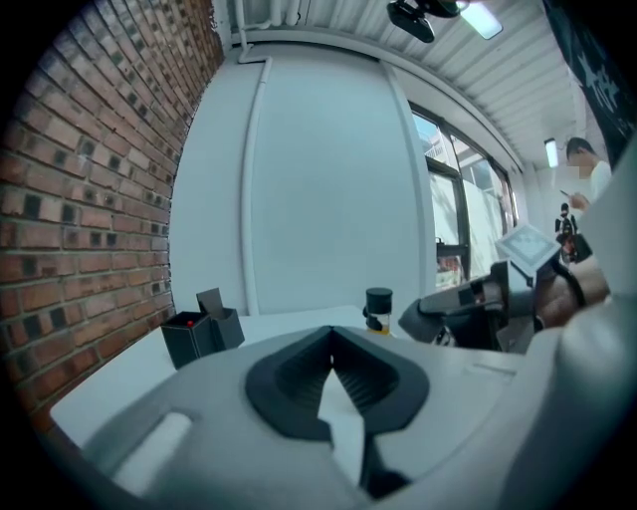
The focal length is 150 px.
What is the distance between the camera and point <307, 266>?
From where the picture was taken, point <307, 266> is about 61.6 cm away.
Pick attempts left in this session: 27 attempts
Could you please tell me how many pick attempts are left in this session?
27 attempts
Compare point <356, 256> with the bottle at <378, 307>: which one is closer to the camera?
Weighing point <356, 256> against the bottle at <378, 307> for camera distance, the nearer is the bottle at <378, 307>.
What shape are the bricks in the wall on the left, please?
Rectangular
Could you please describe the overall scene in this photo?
This is a wide, fisheye view of a bright room with a brick wall on the left, a pale panelled wall ahead and windows towards the right. A dark gripper is in the foreground above a white table, which holds a dark open box and a small dark-topped container. A person stands in the background at the far right, near some dark equipment.
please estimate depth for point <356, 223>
From where the picture was taken, point <356, 223> is about 65.8 cm away.
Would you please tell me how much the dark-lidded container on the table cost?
I'm afraid the photo doesn't show what it cost.
